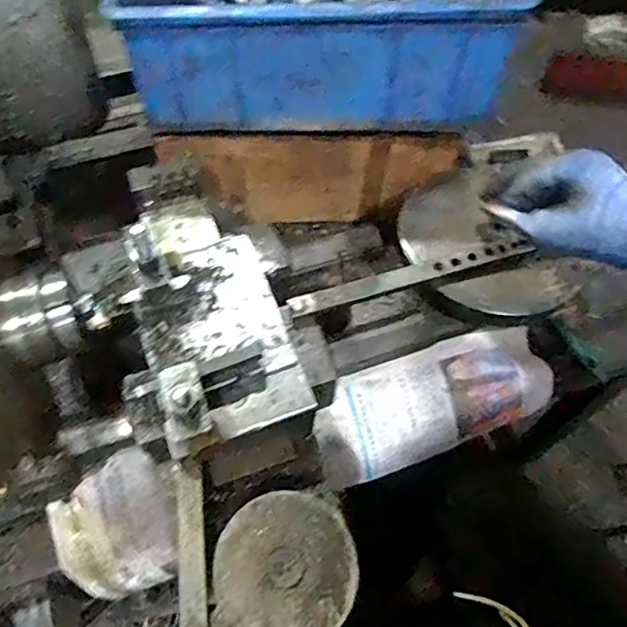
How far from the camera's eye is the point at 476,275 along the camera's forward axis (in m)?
0.567

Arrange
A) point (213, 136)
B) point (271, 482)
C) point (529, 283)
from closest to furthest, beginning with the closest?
point (271, 482), point (529, 283), point (213, 136)

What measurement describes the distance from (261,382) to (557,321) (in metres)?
0.409

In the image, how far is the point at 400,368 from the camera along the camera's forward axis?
0.632 meters

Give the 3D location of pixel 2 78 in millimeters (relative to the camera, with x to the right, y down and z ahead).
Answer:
(-327, -248, 573)

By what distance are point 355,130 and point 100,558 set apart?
514mm

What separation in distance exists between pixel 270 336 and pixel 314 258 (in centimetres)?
18.0

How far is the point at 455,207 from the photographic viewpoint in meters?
0.613

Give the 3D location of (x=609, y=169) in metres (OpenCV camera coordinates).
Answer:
(0.200, -0.098, 0.392)

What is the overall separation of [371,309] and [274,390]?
18.6 cm

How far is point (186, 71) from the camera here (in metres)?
0.559

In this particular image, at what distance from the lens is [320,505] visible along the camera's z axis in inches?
16.91

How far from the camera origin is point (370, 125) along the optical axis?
61.6cm

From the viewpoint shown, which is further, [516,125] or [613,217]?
[516,125]

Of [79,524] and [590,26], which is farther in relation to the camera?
[590,26]

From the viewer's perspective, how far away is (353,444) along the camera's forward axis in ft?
2.020

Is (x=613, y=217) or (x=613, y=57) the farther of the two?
(x=613, y=57)

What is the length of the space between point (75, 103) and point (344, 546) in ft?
1.766

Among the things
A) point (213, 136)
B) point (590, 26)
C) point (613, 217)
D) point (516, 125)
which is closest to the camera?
point (613, 217)

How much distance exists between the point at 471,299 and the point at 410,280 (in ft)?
0.201

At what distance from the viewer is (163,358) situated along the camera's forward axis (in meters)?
0.454

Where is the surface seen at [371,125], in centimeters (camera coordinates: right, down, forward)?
(6.3, -20.5, 61.7)

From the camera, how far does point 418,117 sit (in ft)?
2.015
